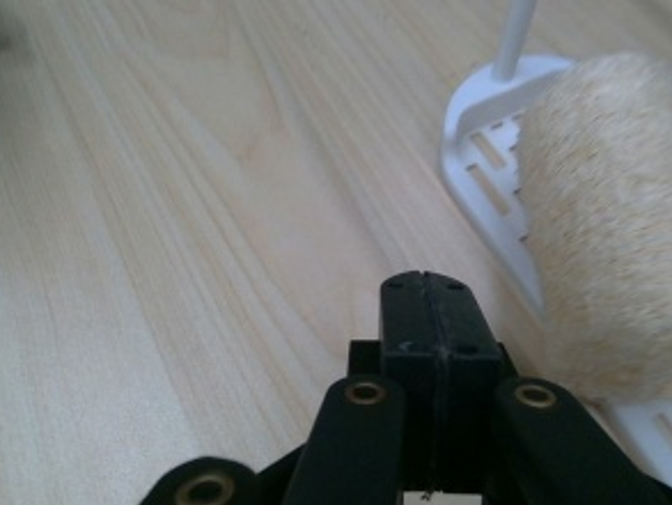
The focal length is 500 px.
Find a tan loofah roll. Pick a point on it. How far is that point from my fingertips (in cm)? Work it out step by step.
Where the fingertips would meet: pixel (410, 304), depth ≈ 11.2 cm
Tan loofah roll: pixel (663, 299), depth ≈ 10.2 cm
Ahead = object depth - fingertip depth = 10.2 - 11.2 = -1.0 cm
Right of the fingertips ≈ 5.1 cm
Down from the fingertips ≈ -0.2 cm
Distance = √(ahead² + right² + down²) = √((-1.0)² + 5.1² + (-0.2)²) = 5.2 cm
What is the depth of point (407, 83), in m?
0.192
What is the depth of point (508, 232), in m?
0.160
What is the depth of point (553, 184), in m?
0.126
